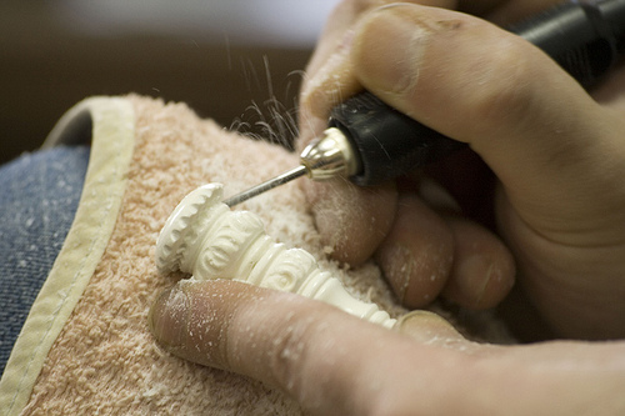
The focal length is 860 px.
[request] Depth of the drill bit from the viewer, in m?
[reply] about 0.212 m
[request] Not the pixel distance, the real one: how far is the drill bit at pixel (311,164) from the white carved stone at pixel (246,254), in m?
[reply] about 0.028 m
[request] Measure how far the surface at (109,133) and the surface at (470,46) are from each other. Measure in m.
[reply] about 0.098 m
